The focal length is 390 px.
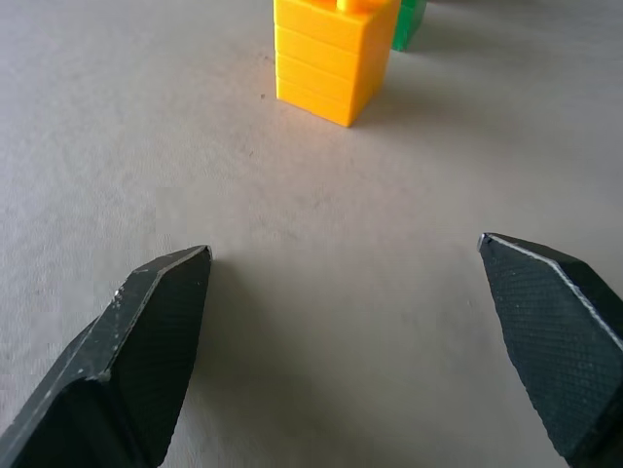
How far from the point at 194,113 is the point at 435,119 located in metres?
0.087

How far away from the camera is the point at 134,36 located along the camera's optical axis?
6.34 inches

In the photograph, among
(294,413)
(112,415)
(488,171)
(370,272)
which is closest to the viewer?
(112,415)

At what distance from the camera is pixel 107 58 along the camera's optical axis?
15.2 centimetres

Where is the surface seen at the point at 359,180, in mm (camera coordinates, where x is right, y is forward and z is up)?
(15, 122, 17)

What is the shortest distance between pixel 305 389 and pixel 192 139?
0.088 m

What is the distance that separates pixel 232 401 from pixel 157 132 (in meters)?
0.092

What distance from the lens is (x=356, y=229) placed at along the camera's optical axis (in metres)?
0.111

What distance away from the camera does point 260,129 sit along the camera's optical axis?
0.435 ft

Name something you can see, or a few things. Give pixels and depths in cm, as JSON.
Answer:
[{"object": "yellow cube", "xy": [333, 58], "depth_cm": 11.8}]

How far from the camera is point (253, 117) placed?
13.6 cm

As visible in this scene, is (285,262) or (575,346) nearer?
(575,346)

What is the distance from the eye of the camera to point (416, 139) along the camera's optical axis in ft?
0.437

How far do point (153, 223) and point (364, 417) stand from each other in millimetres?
75

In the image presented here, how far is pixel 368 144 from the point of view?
13.1 cm

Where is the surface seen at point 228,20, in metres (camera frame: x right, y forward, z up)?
(-0.037, 0.170, 0.096)

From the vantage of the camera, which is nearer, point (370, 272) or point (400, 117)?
point (370, 272)

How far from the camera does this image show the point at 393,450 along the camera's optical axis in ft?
0.259
